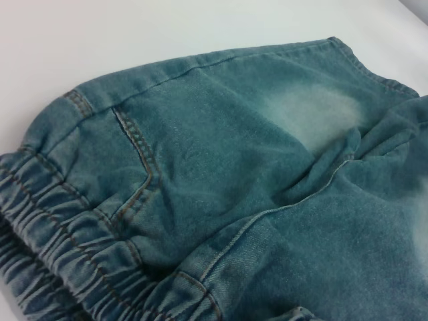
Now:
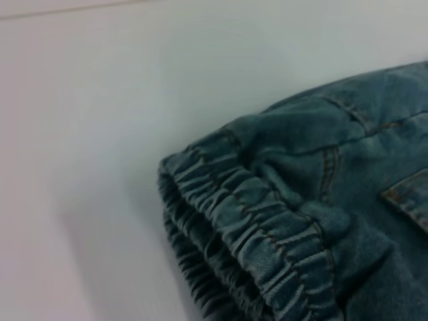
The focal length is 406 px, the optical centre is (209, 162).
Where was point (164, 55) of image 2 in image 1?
out of view
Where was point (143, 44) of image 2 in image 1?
out of view
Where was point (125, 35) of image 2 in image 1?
out of view
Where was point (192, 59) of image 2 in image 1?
out of view
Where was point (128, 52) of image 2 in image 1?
out of view
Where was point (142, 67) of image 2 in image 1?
out of view
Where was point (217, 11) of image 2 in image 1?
out of view
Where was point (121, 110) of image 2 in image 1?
out of view
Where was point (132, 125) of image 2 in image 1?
out of view
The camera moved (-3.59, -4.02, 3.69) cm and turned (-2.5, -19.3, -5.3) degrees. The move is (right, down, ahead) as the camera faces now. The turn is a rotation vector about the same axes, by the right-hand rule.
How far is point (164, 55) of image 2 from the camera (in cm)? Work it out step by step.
In image 1: out of view, so can't triangulate
Estimated depth: about 30.1 cm
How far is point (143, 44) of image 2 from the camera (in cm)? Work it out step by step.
In image 1: out of view, so can't triangulate
Estimated depth: about 30.3 cm
